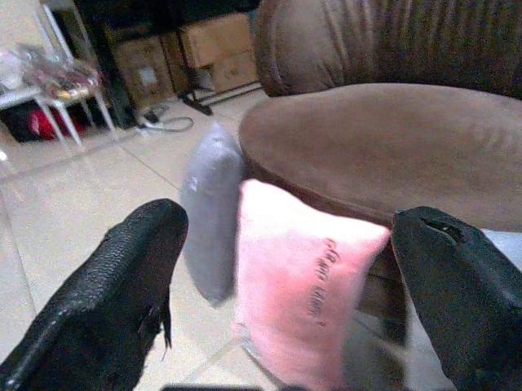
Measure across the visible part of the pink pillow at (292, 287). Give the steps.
Real span ≈ 22.6 cm
Opposite edges: (236, 271), (355, 306)
Apparent span = sqrt((355 - 236)^2 + (306 - 271)^2) = 124 px
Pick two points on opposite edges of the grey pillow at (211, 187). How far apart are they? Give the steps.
Real span ≈ 43.0 cm
Opposite edges: (202, 294), (218, 124)
Apparent span = sqrt((218 - 202)^2 + (294 - 124)^2) = 171 px
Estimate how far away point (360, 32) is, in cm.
87.5
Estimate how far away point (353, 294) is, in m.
0.505
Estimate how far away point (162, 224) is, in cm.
8.1
